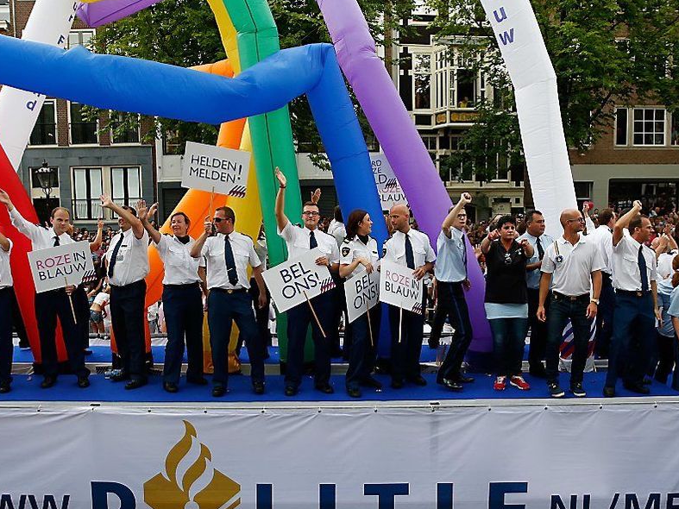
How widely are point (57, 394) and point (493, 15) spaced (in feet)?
19.7

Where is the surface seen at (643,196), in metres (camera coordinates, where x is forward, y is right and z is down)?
(32.14, 13.13, -2.52)

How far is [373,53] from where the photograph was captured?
308 inches

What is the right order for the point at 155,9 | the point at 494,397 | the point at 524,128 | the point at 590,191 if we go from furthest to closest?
the point at 590,191
the point at 155,9
the point at 524,128
the point at 494,397

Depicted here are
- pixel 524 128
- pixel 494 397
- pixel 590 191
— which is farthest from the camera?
pixel 590 191

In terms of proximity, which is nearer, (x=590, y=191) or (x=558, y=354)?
(x=558, y=354)

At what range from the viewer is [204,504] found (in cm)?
500

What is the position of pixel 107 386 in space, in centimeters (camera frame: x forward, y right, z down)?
(736, -228, 129)

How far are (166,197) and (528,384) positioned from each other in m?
27.7

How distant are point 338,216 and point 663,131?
89.0 feet

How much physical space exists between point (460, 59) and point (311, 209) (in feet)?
58.1

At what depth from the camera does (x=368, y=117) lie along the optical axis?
25.4 ft

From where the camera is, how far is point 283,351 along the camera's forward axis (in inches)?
306

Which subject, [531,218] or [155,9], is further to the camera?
[155,9]

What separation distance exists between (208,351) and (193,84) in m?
2.91

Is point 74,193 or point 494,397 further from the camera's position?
point 74,193

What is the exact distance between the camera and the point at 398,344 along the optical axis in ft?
23.3

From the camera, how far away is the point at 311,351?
7891 millimetres

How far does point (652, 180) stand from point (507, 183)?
6.10 metres

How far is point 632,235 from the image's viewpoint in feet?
22.2

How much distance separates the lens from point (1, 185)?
7.17 metres

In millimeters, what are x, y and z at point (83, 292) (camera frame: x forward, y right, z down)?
(7856, -2678, 402)

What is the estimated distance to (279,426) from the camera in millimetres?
5000
